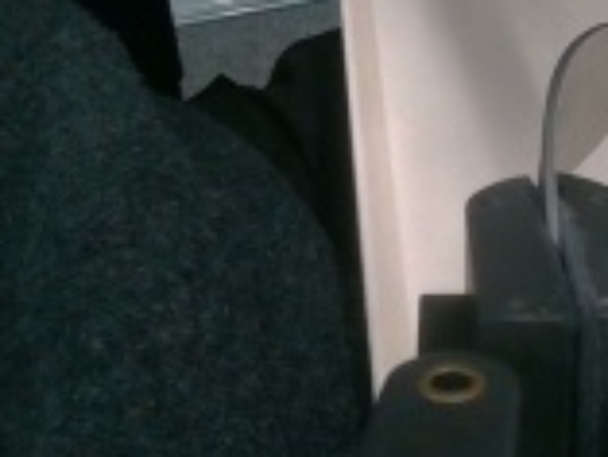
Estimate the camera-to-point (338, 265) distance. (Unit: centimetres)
Roughly 26.9 centimetres.
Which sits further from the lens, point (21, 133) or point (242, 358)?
Point (21, 133).
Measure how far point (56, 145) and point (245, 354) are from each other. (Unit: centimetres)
Roughly 9.0 centimetres.
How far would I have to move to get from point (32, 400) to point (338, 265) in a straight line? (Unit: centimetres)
Roughly 9.4 centimetres.
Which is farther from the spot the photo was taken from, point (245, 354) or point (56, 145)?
Point (56, 145).
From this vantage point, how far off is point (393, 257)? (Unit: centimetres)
Roughly 23.5 centimetres.
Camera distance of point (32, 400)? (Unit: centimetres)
Roughly 22.5 centimetres.
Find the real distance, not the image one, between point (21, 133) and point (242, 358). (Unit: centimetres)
Roughly 10.1 centimetres.
